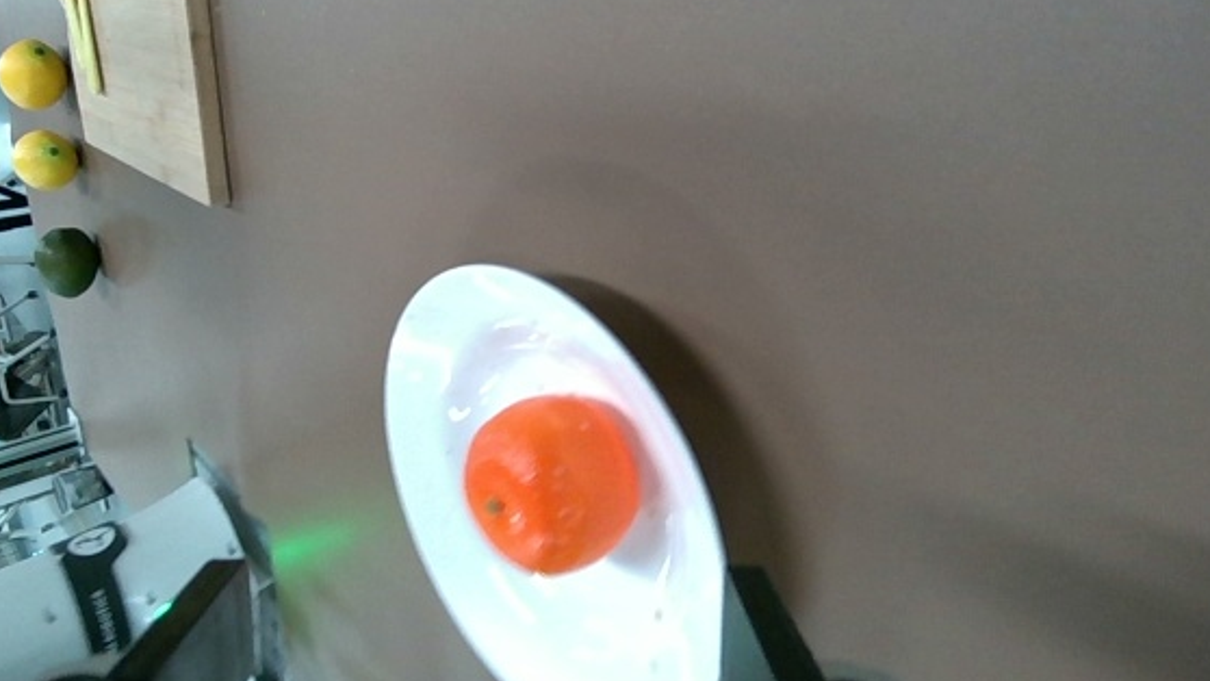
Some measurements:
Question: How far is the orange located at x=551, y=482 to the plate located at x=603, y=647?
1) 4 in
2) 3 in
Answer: 1

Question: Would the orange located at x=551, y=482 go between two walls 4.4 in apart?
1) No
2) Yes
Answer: 2

